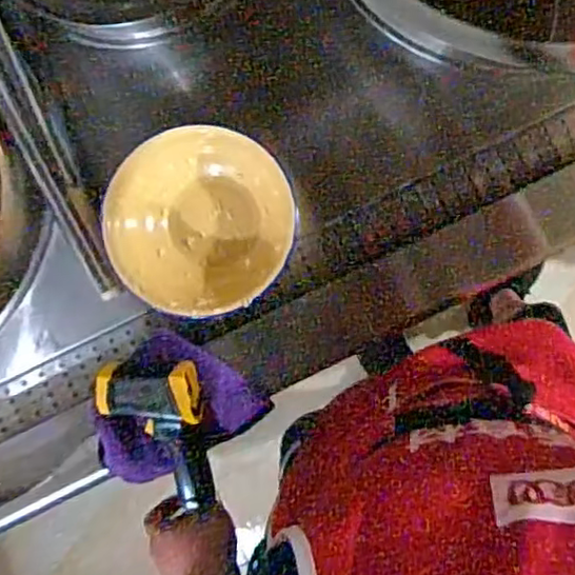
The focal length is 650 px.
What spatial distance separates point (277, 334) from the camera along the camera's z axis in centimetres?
70.0

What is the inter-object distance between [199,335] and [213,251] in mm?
100

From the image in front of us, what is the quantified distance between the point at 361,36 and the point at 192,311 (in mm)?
341

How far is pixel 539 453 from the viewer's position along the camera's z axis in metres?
0.415

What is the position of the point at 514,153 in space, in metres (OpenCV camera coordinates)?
(0.253, -0.149, 0.685)

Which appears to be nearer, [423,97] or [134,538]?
[423,97]

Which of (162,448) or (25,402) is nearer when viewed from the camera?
(162,448)

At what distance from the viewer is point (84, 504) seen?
2.694ft

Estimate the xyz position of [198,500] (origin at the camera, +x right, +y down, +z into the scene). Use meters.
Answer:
(-0.081, 0.202, 0.696)

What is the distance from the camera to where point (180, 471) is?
682mm

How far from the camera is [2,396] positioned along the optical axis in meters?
0.767

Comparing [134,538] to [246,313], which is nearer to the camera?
[246,313]

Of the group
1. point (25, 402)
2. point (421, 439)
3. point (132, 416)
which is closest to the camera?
point (421, 439)

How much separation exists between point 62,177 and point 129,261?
123 mm

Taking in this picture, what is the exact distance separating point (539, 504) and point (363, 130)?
0.453 meters

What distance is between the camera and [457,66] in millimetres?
667

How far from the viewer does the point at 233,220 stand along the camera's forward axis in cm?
72.7

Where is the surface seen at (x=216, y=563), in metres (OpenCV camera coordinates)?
(-0.062, 0.258, 0.688)

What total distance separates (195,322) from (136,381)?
75 millimetres

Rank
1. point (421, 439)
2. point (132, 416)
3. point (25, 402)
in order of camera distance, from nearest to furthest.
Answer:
point (421, 439) → point (132, 416) → point (25, 402)

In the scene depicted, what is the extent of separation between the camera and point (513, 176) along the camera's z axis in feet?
2.278

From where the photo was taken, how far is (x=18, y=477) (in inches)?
29.89

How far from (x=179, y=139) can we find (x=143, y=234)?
109 millimetres
